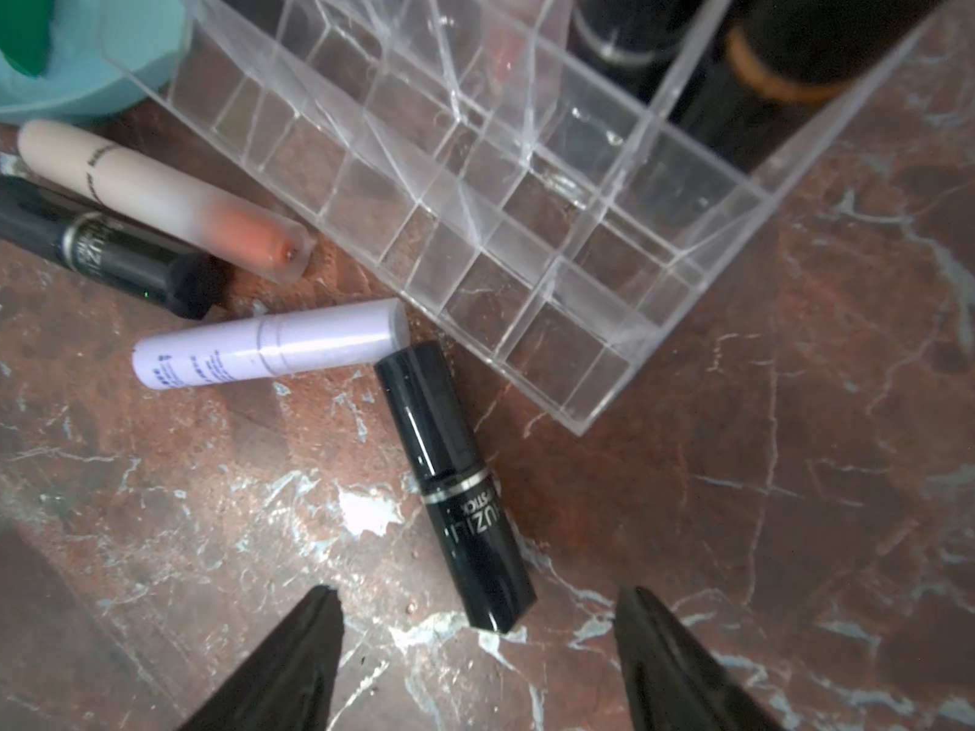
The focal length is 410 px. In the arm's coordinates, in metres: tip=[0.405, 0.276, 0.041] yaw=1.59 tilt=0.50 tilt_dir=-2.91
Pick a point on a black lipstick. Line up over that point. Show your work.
Black lipstick: at (450, 468)
Going straight down, the gripper lands at: (484, 575)
Error right in the picture ≈ -0.008 m
Error up in the picture ≈ 0.026 m
Picture right, in the arm's axes = (cos(yaw), sin(yaw)) = (cos(1.59), sin(1.59)) = (-0.019, 1.000)
Picture up, in the arm's axes = (-sin(yaw), cos(yaw)) = (-1.000, -0.019)
Move = error right * picture right + error up * picture up = -0.008 * (-0.019, 1.000) + 0.026 * (-1.000, -0.019) = (-0.026, -0.008) m
New position = tip + move = (0.405, 0.276) + (-0.026, -0.008) = (0.379, 0.268) m
Length of the move = sqrt((-0.026)^2 + (-0.008)^2) = 0.027 m
Lined up before the move (within 0.02 m)? 0.027 >= 0.02, so no
